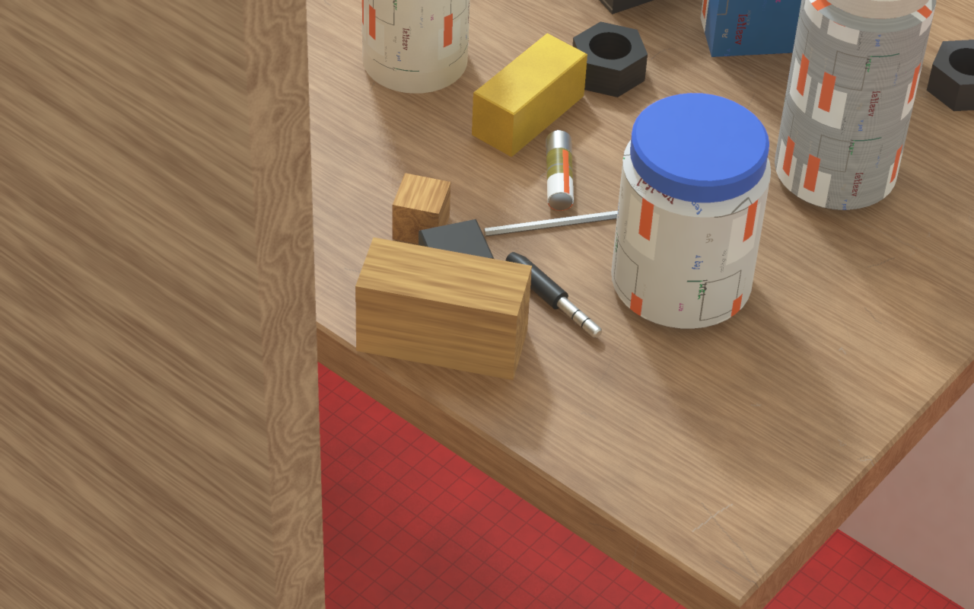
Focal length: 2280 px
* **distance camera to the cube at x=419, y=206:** 1.20 meters.
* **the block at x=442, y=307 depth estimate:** 1.13 meters.
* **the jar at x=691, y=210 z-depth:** 1.12 meters.
